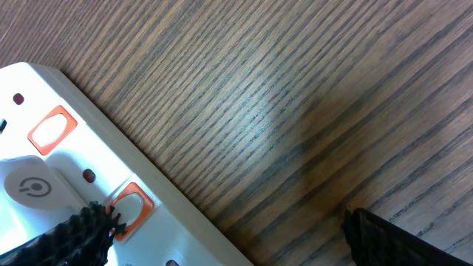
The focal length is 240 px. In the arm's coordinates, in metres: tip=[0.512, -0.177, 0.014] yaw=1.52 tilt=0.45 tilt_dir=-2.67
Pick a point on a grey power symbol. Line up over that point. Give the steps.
Grey power symbol: pixel (37, 187)
Going straight down, the gripper lands at: (243, 203)
Error right in the picture ~ -0.068 m
Error up in the picture ~ 0.015 m
Picture right, in the arm's axes = (cos(yaw), sin(yaw)) = (cos(1.52), sin(1.52)) = (0.051, 0.999)
Picture up, in the arm's axes = (-sin(yaw), cos(yaw)) = (-0.999, 0.051)
Move = error right * picture right + error up * picture up = -0.068 * (0.051, 0.999) + 0.015 * (-0.999, 0.051) = (-0.018, -0.067) m
Goal = tip + move = (0.512, -0.177) + (-0.018, -0.067) = (0.494, -0.244) m
Length of the move = sqrt((-0.018)**2 + (-0.067)**2) = 0.069 m
Lined up already (within 0.02 m)? 0.069 >= 0.02, so no
